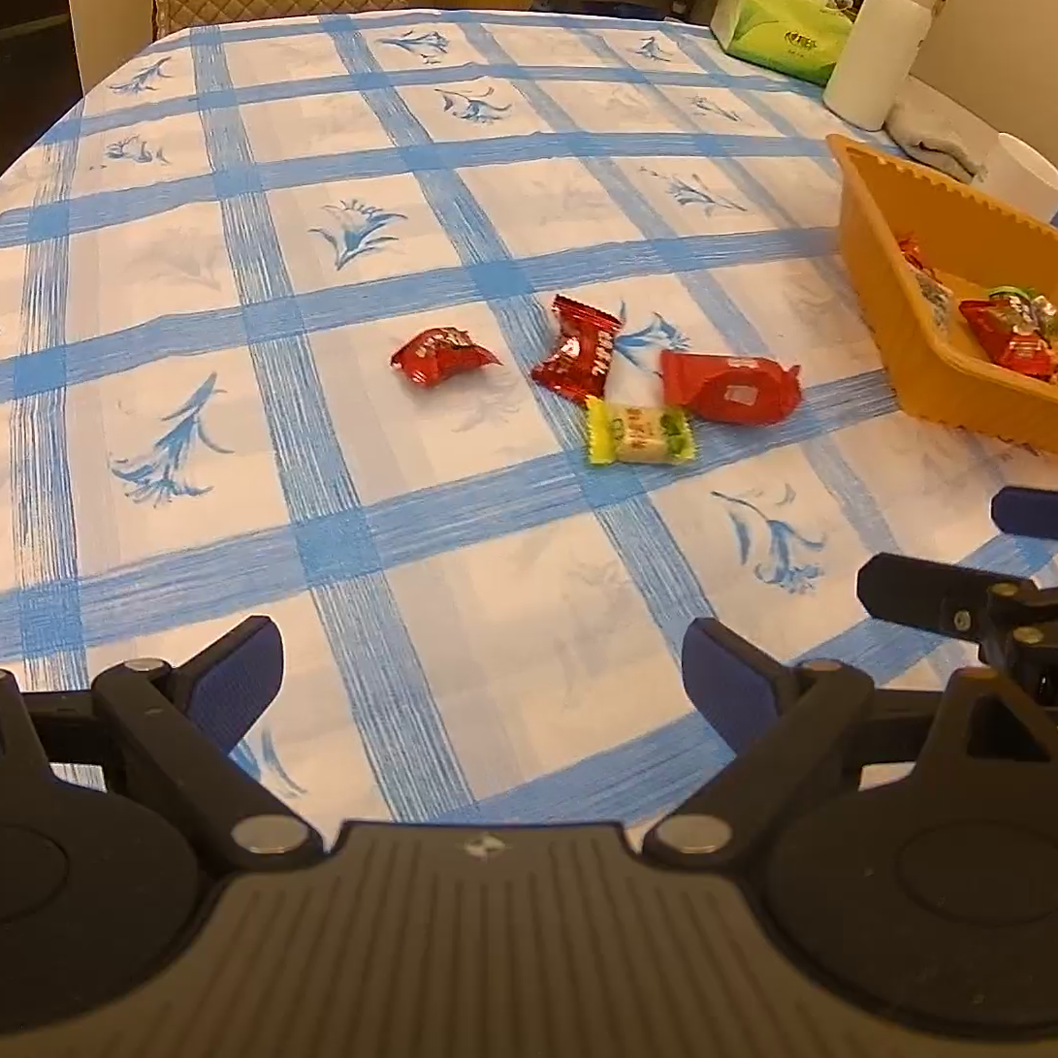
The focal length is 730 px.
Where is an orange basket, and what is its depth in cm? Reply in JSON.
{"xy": [957, 396], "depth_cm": 32.1}
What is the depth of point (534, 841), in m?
0.06
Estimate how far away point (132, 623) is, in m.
0.23
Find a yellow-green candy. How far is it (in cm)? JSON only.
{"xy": [640, 432], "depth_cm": 29.7}
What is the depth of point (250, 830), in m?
0.06
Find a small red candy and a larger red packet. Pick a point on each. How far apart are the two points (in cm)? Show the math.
Small red candy: pixel (444, 354), depth ≈ 30.1 cm
Larger red packet: pixel (732, 388), depth ≈ 30.8 cm
Gap in the image plane ≈ 12.8 cm
Depth gap = 30.8 - 30.1 = 0.7 cm
Distance = sqrt(gap in the image plane^2 + depth gap^2) = sqrt(12.8^2 + 0.7^2) = 12.8 cm
